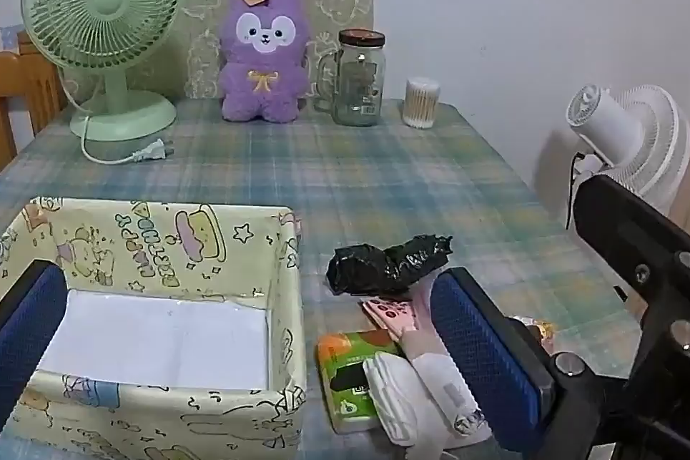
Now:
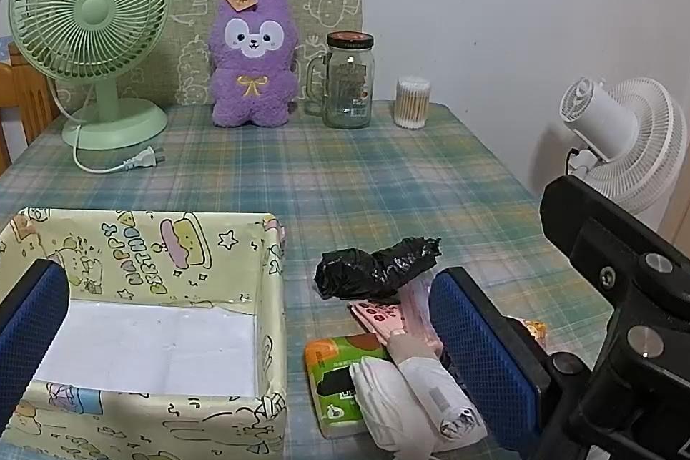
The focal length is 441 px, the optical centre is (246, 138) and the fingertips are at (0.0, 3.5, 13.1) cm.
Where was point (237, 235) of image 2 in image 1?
[253, 228]
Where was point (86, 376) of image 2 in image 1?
[100, 368]
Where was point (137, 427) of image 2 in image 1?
[153, 420]
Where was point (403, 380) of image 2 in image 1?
[416, 376]
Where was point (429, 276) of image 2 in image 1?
[435, 275]
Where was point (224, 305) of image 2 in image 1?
[236, 299]
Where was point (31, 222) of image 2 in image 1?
[42, 212]
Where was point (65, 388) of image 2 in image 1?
[82, 381]
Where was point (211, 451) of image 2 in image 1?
[226, 445]
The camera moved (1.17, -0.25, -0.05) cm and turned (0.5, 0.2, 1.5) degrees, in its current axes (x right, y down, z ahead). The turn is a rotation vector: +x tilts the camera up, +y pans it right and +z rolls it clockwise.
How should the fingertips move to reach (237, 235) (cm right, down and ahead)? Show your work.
In image 1: (253, 228)
Lens distortion: small
Without the rotation = (253, 228) rotated by (-0.5, -0.2, -1.5) degrees = (254, 232)
Parallax in x = 254 - 237 = 17 px
Pixels from centre = 254 - 246 = 8 px
Depth = (focal length × move right - pixels from centre × move ahead) / parallax = (441 × 1.17 - 8 × (-0.05)) / 17 = (515.97 - (-0.4)) / 17 = 516.37 / 17 = 30.4 cm
Right of the camera = (x - centre x) × depth / focal length = (237 - 246) × 30.4 / 441 = -0.6 cm
Down from the camera = (y - centre y) × depth / focal length = (235 - 138) × 30.4 / 441 = 6.7 cm
Offset = (right, down, depth) - fingertips = (-0.6, 6.7, 30.4) - (0.0, 3.5, 13.1) = (-0.6, 3.2, 17.3) cm
Between the fingers? no
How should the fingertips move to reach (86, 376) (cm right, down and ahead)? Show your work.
In image 1: (100, 368)
Lens distortion: too large to triangulate
Estimated depth ≈ 26.7 cm
Right of the camera ≈ -11.4 cm
Down from the camera ≈ 17.0 cm
Offset = (right, down, depth) - fingertips = (-11.4, 17.0, 26.7) - (0.0, 3.5, 13.1) = (-11.4, 13.5, 13.6) cm
Between the fingers? no
